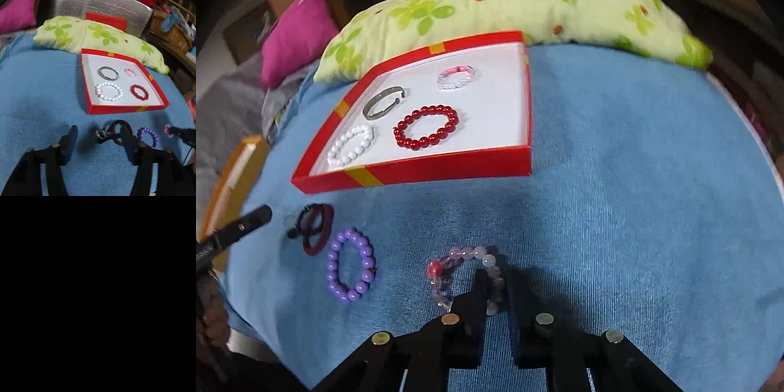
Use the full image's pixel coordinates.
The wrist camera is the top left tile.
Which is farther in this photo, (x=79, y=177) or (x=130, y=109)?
(x=130, y=109)

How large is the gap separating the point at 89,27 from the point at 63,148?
1.461ft

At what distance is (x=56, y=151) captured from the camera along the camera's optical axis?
64 mm

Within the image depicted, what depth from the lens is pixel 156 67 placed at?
44.6 cm

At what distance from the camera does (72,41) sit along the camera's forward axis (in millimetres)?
308

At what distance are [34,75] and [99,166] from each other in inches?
10.59

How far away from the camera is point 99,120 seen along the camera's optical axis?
0.176 metres

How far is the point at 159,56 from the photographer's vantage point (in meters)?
0.444

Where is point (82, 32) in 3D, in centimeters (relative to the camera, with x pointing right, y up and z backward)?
(-6.3, 27.5, -31.6)

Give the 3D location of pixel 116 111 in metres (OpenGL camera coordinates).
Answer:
(0.039, -0.028, -0.187)

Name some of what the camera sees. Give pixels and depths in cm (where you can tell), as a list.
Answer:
- red box [127,107]: 18.3 cm
- dark bangle [120,131]

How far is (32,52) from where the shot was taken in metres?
0.294

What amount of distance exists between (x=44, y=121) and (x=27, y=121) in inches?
1.40

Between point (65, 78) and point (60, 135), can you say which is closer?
point (60, 135)

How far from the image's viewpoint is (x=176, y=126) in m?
0.223

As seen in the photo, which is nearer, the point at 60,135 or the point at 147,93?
the point at 60,135

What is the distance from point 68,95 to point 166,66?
701 mm

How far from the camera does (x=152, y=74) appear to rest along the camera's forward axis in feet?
1.420
